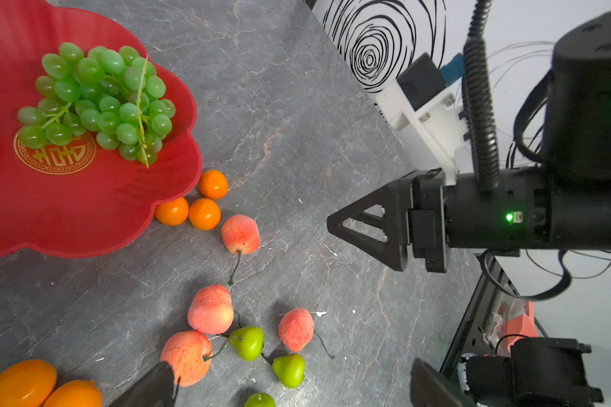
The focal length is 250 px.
measured fingertip distance to the green grapes located at 101,101 ... 0.283 m
